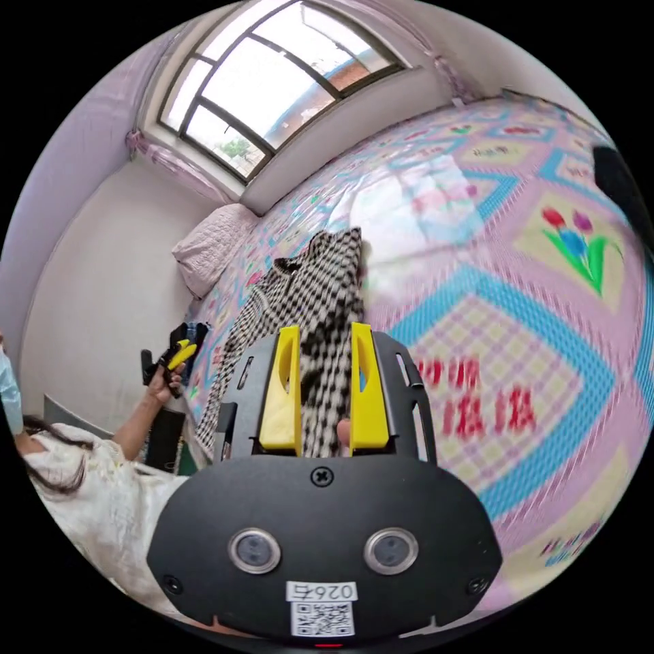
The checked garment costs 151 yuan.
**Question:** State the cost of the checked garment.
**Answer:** The checked garment costs 151 yuan.

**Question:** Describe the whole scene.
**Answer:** A black gripper with yellow jaws is held over a black-and-white checked cloth on a colorful patterned bedspread. A person in a white top is at the left, holding another black and yellow device. A window with a dark frame lets in daylight behind the bed.

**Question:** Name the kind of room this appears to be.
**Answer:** A bedroom

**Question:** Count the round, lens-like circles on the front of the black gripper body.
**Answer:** There are two round, lens-like circles on the gripper body.

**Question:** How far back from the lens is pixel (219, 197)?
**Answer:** Approx. 1.79 m.

